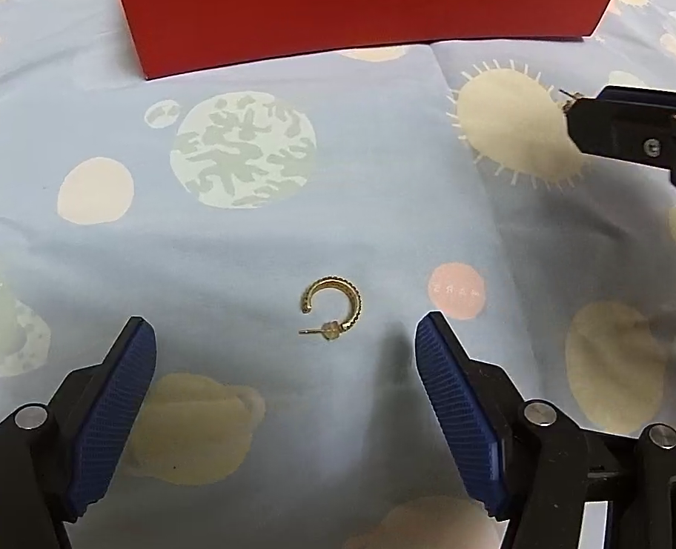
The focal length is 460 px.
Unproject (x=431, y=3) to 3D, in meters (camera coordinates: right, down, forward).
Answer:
(0.042, -0.112, 0.166)

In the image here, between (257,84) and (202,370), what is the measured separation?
4.35 inches

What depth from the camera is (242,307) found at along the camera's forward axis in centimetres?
13.6

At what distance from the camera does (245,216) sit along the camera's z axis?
14.7cm

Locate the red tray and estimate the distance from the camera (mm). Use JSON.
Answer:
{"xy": [359, 6], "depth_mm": 160}

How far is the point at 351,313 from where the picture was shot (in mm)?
140

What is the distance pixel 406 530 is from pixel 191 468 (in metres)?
0.06

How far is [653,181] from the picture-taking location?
18.0cm

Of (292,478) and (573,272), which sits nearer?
(292,478)

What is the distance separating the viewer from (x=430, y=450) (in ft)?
0.42

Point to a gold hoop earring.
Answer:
(331,309)

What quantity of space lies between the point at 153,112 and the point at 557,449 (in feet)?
0.55

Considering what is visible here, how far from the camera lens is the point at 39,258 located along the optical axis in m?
0.13

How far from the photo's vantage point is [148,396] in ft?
0.40

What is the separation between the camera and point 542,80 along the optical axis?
192mm

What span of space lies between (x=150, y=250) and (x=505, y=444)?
0.12 m

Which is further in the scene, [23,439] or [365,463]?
[365,463]

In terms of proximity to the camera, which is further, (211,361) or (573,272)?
(573,272)

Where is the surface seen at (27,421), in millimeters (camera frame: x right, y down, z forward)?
(-56, 30, 69)
